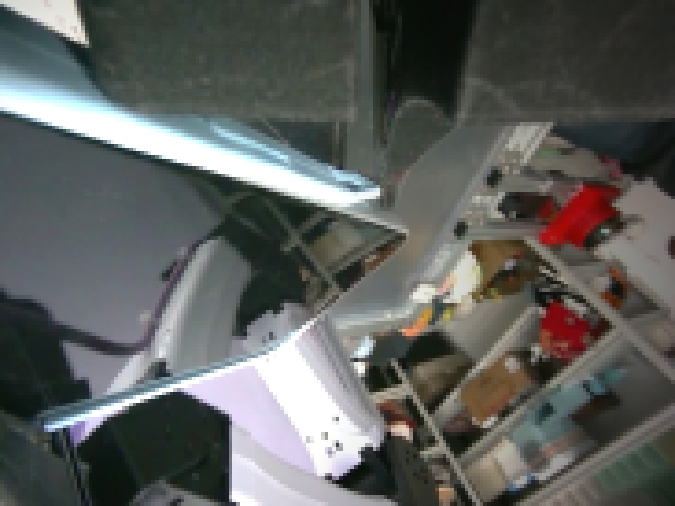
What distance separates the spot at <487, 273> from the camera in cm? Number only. 209.0
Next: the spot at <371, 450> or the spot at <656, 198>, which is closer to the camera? spot at <371, 450>
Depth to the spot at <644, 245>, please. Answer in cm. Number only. 89.0
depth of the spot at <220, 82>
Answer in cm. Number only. 3.2
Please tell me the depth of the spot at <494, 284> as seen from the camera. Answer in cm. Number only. 218.3
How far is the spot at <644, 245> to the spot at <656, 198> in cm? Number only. 16.7
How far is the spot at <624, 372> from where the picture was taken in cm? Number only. 196.1
